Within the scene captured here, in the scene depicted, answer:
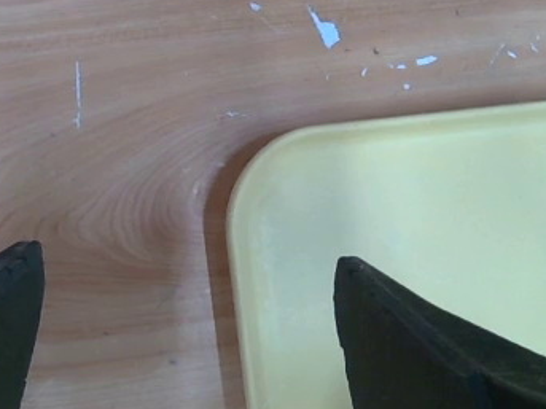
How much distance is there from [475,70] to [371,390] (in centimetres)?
16.8

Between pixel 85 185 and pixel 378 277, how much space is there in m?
0.115

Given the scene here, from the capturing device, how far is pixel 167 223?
21.4 cm

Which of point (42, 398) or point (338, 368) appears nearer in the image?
point (42, 398)

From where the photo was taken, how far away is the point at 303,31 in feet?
0.752

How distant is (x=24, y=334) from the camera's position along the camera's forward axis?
5.07 inches

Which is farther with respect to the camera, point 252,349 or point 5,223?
point 252,349

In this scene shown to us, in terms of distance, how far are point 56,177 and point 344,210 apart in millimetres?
103

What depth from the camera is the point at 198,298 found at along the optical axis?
218 mm

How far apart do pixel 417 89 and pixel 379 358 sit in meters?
0.150

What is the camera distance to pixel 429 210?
0.798ft

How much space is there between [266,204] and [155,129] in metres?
0.047

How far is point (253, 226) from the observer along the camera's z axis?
8.62 inches

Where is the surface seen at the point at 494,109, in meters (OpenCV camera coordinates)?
(0.082, -0.036, 0.244)

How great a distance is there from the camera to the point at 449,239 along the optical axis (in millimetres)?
247

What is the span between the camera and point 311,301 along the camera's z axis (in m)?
0.228

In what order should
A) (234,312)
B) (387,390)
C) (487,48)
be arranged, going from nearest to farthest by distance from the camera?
1. (387,390)
2. (234,312)
3. (487,48)

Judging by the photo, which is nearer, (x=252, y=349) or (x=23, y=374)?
(x=23, y=374)

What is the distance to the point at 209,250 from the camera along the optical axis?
0.718ft

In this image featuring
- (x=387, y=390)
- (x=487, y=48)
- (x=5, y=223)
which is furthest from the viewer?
(x=487, y=48)

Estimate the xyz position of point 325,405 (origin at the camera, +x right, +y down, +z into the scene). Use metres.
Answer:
(0.018, 0.072, 0.231)

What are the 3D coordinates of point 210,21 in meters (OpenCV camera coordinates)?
(-0.022, -0.065, 0.218)

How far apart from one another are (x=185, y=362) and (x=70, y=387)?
4.0 cm
